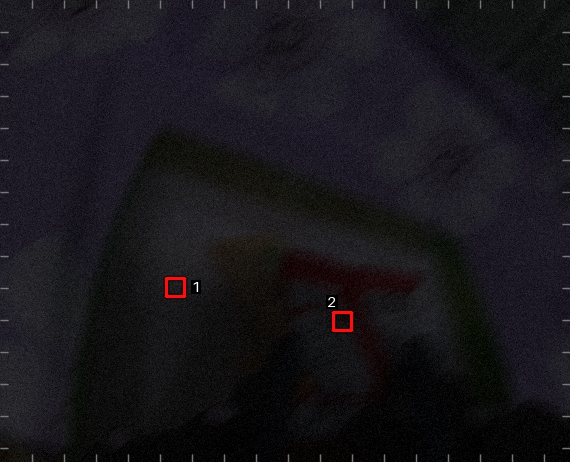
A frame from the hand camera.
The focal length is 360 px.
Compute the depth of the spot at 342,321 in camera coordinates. around 11.8 cm
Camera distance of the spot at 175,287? around 22.7 cm
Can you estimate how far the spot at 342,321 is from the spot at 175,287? around 14.2 cm
